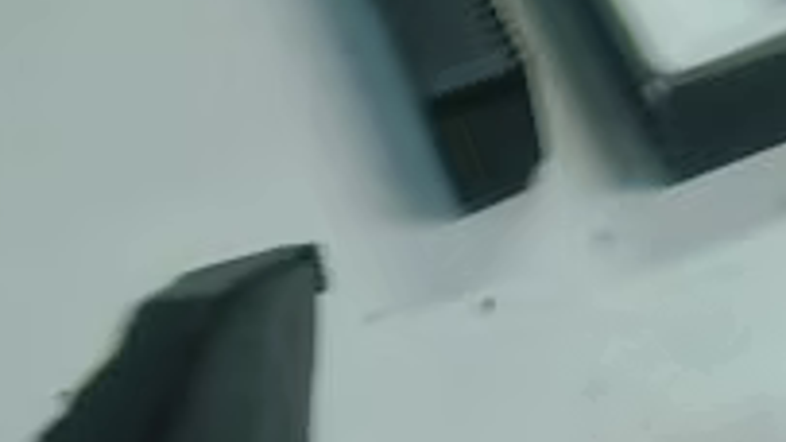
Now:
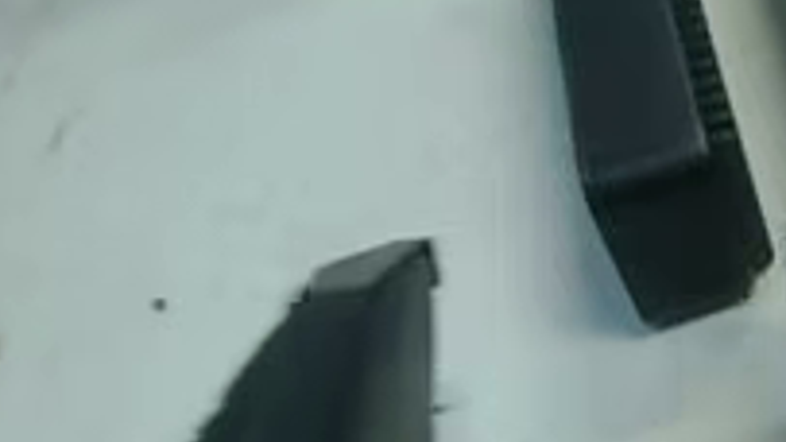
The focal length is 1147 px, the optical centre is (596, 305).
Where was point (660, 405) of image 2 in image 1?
[477, 268]
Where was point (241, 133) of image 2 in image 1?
[25, 74]
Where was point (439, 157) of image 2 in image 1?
[238, 87]
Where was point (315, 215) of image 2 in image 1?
[126, 142]
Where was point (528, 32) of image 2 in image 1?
out of view
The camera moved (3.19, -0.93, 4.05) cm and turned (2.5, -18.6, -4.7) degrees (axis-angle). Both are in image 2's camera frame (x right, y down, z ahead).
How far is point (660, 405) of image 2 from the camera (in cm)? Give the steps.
Same point in image 1: (477, 268)
Lens distortion: small
Corrected for the turn = (477, 268) rotated by (-2.5, 18.6, 4.7) degrees = (855, 324)
Disparity in x = 855 - 660 = 195 px
Pixels from centre = 855 - 596 = 259 px
Depth = (focal length · move right - pixels from centre · move ahead) / disparity = (1147 · 3.19 - 259 · 4.05) / 195 = (3658.93 - 1048.95) / 195 = 2609.98 / 195 = 13.4 cm
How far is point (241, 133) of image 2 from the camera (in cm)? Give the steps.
Same point in image 1: (25, 74)
Lens distortion: small
Corrected for the turn = (25, 74) rotated by (-2.5, 18.6, 4.7) degrees = (456, 118)
Disparity in x = 456 - 241 = 215 px
Pixels from centre = 456 - 596 = -140 px
Depth = (focal length · move right - pixels from centre · move ahead) / disparity = (1147 · 3.19 - (-140) · 4.05) / 215 = (3658.93 - (-567)) / 215 = 4225.93 / 215 = 19.7 cm
